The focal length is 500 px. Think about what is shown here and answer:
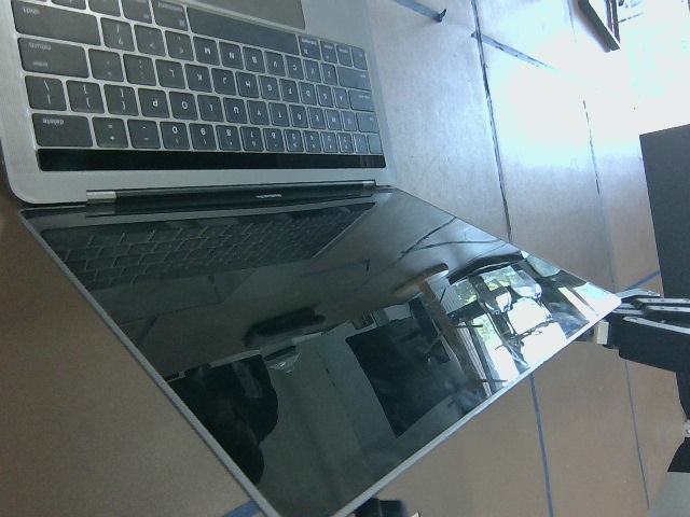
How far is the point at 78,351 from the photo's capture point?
259mm

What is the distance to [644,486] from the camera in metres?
0.933

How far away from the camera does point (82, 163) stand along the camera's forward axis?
0.873 feet

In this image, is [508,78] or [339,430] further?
[508,78]

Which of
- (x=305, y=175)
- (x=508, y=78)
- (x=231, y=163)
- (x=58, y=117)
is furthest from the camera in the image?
(x=508, y=78)

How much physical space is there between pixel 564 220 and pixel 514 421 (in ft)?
1.152

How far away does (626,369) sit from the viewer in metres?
0.931

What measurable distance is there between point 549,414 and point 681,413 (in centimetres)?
81.2

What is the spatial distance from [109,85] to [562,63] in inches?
31.98

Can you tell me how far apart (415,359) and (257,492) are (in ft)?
0.302

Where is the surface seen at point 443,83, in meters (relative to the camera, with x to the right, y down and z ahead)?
(0.110, -0.200, 0.563)

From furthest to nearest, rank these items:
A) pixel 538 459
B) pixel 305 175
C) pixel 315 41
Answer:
pixel 538 459 > pixel 315 41 > pixel 305 175

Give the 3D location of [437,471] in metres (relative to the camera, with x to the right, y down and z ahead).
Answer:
(0.086, 0.198, 0.472)

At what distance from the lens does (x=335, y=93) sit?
417 mm

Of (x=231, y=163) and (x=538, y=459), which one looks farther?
(x=538, y=459)

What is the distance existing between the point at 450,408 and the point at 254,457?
7.6cm

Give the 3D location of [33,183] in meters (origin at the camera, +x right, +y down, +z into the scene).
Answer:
(-0.155, -0.039, 0.248)

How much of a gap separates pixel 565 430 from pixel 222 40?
65.5 centimetres

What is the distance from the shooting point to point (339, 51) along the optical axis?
0.426 meters

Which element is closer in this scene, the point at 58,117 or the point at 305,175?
the point at 58,117

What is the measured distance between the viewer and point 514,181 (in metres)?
0.670

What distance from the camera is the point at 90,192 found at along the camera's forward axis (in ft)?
0.877

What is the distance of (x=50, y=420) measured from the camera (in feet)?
0.808
